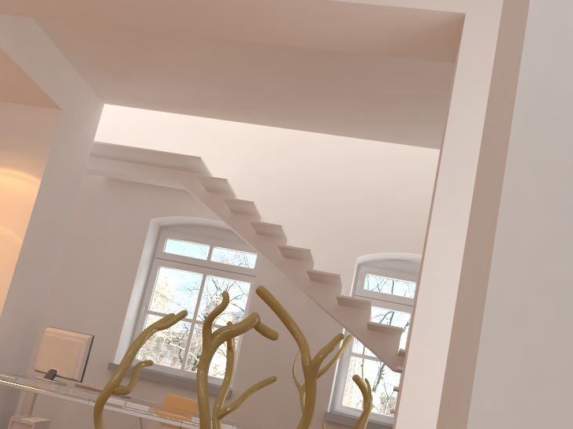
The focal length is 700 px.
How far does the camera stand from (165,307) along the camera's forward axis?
9520mm

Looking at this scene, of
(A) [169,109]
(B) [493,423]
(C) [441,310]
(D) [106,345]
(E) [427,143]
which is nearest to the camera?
(B) [493,423]

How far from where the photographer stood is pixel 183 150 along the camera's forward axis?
25.8ft

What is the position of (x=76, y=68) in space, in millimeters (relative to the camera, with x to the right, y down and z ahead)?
(-1845, -1286, 6077)

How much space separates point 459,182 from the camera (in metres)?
3.27

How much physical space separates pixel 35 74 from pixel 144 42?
933 millimetres

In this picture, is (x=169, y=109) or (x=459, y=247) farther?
(x=169, y=109)

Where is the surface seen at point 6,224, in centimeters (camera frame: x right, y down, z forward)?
(-235, 8, 574)

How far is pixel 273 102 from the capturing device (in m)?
5.95

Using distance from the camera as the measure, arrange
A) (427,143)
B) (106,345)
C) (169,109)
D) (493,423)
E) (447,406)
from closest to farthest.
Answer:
(493,423) → (447,406) → (427,143) → (169,109) → (106,345)

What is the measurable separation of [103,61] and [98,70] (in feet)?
0.77

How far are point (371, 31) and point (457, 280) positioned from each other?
1.49m

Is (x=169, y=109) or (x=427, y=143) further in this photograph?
(x=169, y=109)

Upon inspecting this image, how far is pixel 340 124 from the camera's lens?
20.1 feet

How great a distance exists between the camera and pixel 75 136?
20.6ft

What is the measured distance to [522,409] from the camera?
0.66 meters

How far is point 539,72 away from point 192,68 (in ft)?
16.7

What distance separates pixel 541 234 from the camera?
2.33ft

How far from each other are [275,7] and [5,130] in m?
3.28

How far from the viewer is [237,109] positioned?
245 inches

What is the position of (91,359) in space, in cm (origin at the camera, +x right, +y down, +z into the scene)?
(-208, 154, 728)

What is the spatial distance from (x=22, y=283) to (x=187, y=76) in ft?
7.32

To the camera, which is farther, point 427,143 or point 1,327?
point 427,143
